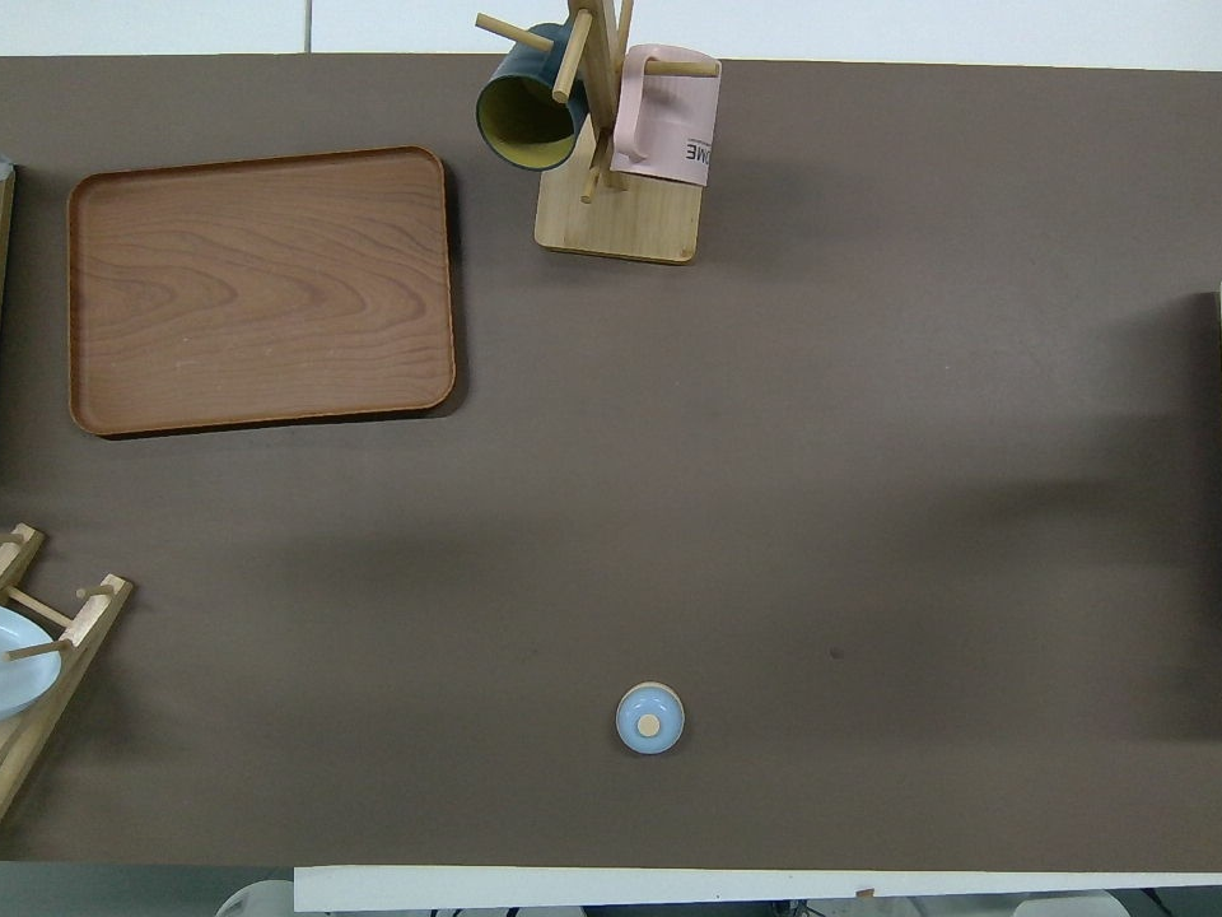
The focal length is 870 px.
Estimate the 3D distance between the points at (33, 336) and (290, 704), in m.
0.448
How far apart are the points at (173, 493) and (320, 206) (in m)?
0.316
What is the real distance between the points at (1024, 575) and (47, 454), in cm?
96.1
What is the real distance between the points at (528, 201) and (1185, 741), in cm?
83.2
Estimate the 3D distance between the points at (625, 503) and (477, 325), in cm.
23.2
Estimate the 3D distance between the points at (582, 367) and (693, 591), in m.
0.246
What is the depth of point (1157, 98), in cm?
88.5
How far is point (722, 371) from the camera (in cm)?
86.1
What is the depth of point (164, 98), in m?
0.882
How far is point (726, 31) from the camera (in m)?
0.889
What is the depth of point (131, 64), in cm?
88.5
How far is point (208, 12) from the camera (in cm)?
89.1
